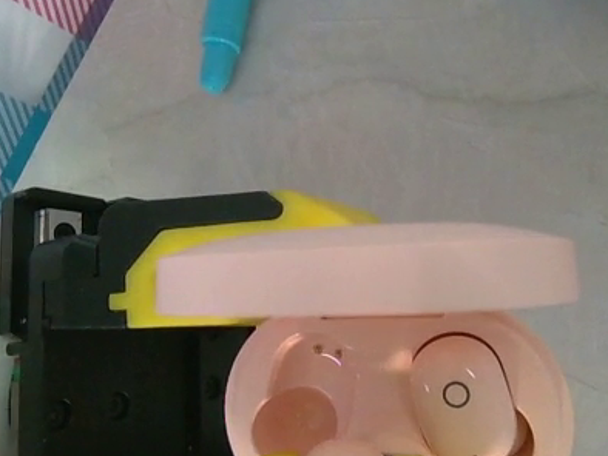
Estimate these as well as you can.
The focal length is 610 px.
**Question:** Between point [27, 42] and the lid at [368, 270], which is at greater depth?
**Answer:** point [27, 42]

**Question:** depth from camera for the open pink case at [550, 429]
**Answer:** 9.1 cm

**Question:** Which sits further from the lens, the empty well at [297, 419] or point [88, 80]?
**Answer:** point [88, 80]

**Question:** Give me the range from the camera to point [284, 160].
**Answer:** 44.1 cm

